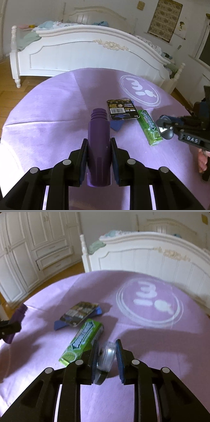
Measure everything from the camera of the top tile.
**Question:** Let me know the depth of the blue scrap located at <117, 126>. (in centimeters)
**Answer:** 20.0 cm.

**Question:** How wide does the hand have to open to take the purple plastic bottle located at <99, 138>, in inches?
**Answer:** 0.9 in.

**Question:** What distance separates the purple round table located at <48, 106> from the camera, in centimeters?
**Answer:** 18.8 cm.

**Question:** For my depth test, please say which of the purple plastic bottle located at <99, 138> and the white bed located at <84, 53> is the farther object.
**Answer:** The white bed.

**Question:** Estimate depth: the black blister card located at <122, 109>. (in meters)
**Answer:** 0.224 m.

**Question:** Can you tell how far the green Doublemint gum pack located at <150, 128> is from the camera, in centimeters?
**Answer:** 19.4 cm.

